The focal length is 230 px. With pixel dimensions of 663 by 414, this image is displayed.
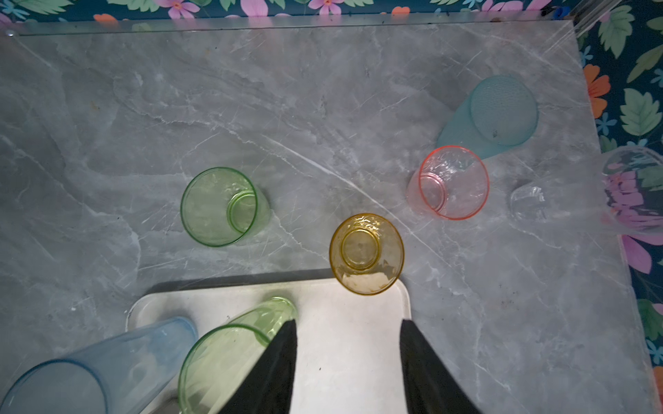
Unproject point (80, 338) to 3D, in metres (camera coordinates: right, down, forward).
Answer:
(-0.360, 0.176, 0.315)

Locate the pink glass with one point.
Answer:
[453, 183]

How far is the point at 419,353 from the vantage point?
74mm

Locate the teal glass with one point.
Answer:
[502,115]

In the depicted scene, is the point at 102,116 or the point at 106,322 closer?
the point at 106,322

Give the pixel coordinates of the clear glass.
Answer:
(631, 190)

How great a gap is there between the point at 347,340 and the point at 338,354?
0.020 m

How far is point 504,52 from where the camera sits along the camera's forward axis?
39.8 cm

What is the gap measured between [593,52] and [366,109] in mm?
457

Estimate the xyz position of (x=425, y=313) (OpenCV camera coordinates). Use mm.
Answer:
(114, 155, 336)

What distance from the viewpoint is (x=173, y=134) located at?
358mm

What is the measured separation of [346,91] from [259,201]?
225 mm

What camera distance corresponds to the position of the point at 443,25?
40.1 centimetres

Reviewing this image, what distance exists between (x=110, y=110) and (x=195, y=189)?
0.814ft

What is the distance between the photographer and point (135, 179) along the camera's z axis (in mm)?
346

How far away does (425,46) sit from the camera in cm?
39.4

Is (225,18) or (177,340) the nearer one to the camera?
(177,340)

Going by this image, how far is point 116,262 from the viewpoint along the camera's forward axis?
1.080ft

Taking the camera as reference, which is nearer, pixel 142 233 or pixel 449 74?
pixel 142 233

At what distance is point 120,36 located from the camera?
0.375m
